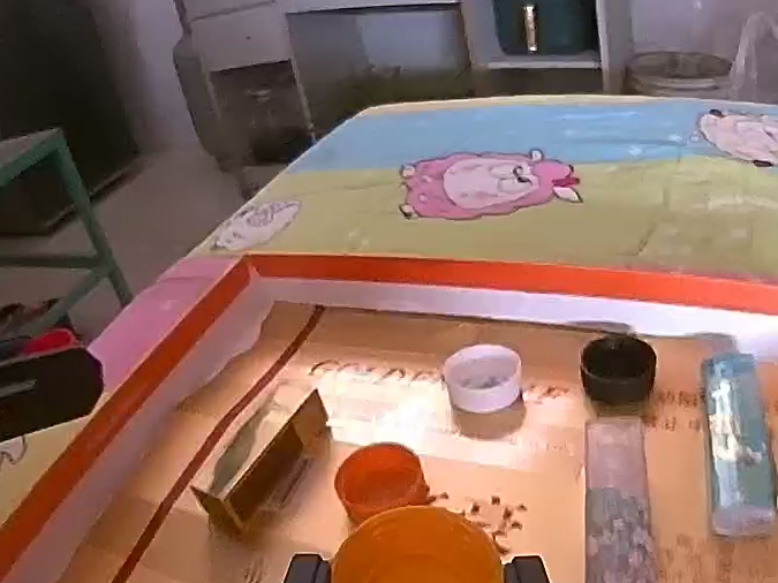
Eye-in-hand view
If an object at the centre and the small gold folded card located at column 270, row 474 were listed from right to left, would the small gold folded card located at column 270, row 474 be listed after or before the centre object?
After.
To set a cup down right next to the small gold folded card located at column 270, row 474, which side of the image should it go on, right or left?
Left.
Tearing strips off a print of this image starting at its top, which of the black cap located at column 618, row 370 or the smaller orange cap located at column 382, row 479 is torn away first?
The black cap.
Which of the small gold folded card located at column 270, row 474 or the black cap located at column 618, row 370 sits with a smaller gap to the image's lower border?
The small gold folded card.
